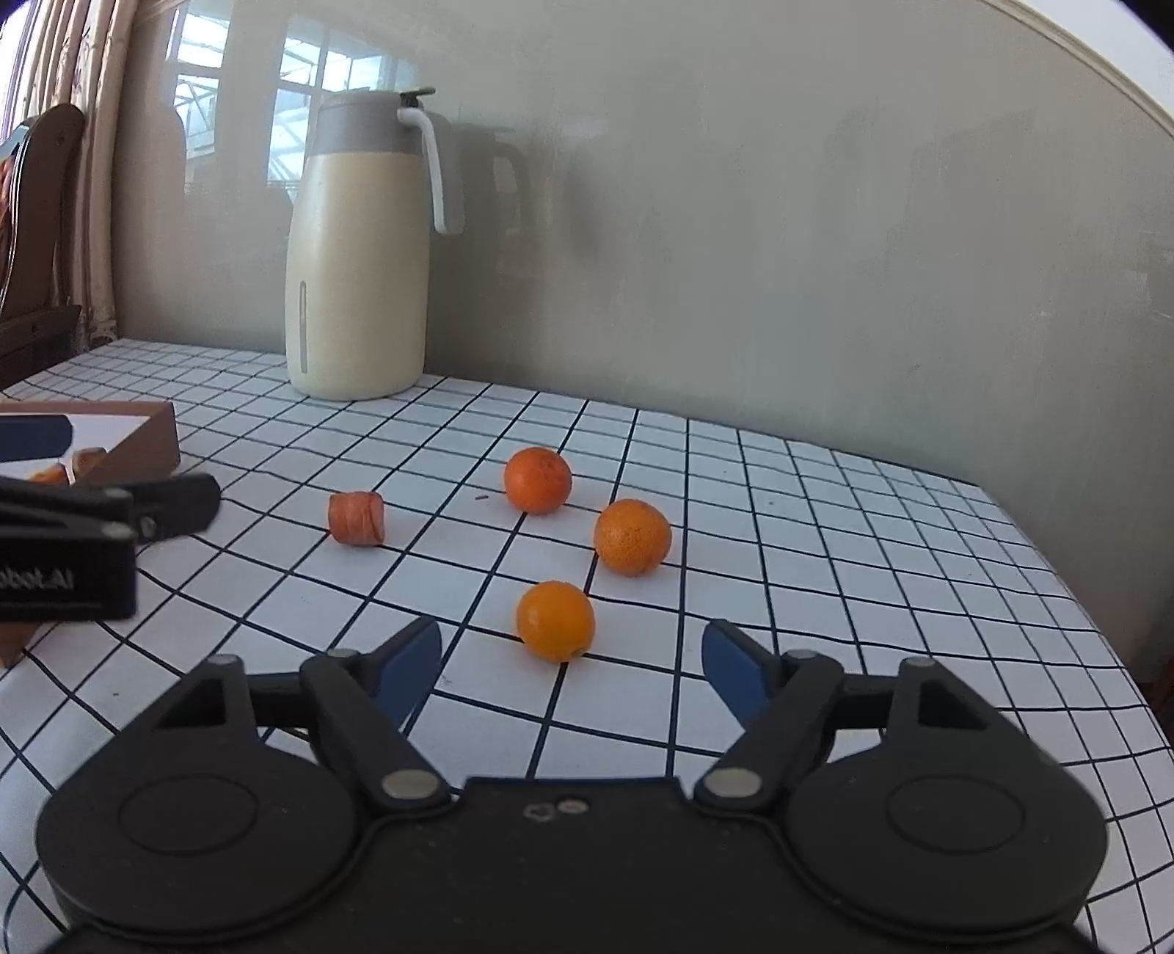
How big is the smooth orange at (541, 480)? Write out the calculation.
True size ≈ 3.9 cm
Edges: (503, 480), (571, 480)
Apparent size = 571 - 503 = 68 px
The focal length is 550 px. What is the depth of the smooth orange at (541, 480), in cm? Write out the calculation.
Distance from the camera = focal length * true size / apparent size = 550 * 3.9 / 68 = 31.5 cm
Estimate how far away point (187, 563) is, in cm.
23.6
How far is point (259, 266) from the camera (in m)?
0.553
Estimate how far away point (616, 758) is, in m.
0.182
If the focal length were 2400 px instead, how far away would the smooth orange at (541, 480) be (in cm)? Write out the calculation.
Distance from the camera = focal length * true size / apparent size = 2400 * 3.9 / 68 = 137.6 cm
